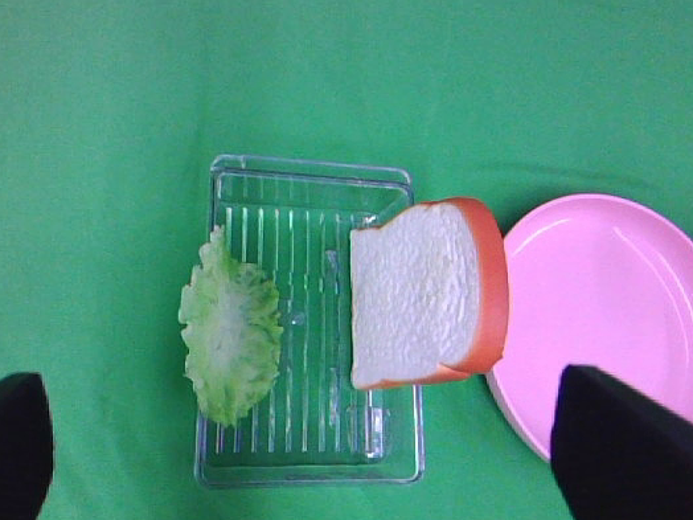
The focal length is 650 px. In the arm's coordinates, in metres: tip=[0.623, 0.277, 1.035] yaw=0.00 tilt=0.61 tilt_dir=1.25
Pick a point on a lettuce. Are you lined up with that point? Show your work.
Lettuce: pixel (229, 315)
Where the gripper would land, going straight down: (196, 392)
Offset right in the picture: about 0.023 m
Offset up in the picture: about 0.046 m
Picture right, in the arm's axes = (cos(yaw), sin(yaw)) = (cos(0.00), sin(0.00)) = (1.000, 0.000)
Picture up, in the arm's axes = (-sin(yaw), cos(yaw)) = (0.000, 1.000)
Move = offset right * picture right + offset up * picture up = 0.023 * (1.000, 0.000) + 0.046 * (0.000, 1.000) = (0.023, 0.046) m
Target = tip + move = (0.623, 0.277) + (0.023, 0.046) = (0.646, 0.323) m
Length of the move = sqrt(0.023^2 + 0.046^2) = 0.051 m
Lined up (within 0.02 m)? 0.051 >= 0.02, so no
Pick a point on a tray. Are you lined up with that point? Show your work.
Tray: pixel (287, 213)
Where the gripper would land, going straight down: (196, 392)
Offset right in the picture: about 0.065 m
Offset up in the picture: about 0.121 m
Picture right, in the arm's axes = (cos(yaw), sin(yaw)) = (cos(0.00), sin(0.00)) = (1.000, 0.000)
Picture up, in the arm's axes = (-sin(yaw), cos(yaw)) = (0.000, 1.000)
Move = offset right * picture right + offset up * picture up = 0.065 * (1.000, 0.000) + 0.121 * (0.000, 1.000) = (0.065, 0.121) m
Target = tip + move = (0.623, 0.277) + (0.065, 0.121) = (0.688, 0.398) m
Length of the move = sqrt(0.065^2 + 0.121^2) = 0.137 m
Lined up (within 0.02 m)? 0.137 >= 0.02, so no
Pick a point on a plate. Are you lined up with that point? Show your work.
Plate: pixel (614, 291)
Where the gripper would land, going straight down: (196, 392)
Offset right in the picture: about 0.318 m
Offset up in the picture: about 0.076 m
Picture right, in the arm's axes = (cos(yaw), sin(yaw)) = (cos(0.00), sin(0.00)) = (1.000, 0.000)
Picture up, in the arm's axes = (-sin(yaw), cos(yaw)) = (0.000, 1.000)
Move = offset right * picture right + offset up * picture up = 0.318 * (1.000, 0.000) + 0.076 * (0.000, 1.000) = (0.318, 0.076) m
Target = tip + move = (0.623, 0.277) + (0.318, 0.076) = (0.941, 0.353) m
Length of the move = sqrt(0.318^2 + 0.076^2) = 0.327 m
Lined up (within 0.02 m)? 0.327 >= 0.02, so no
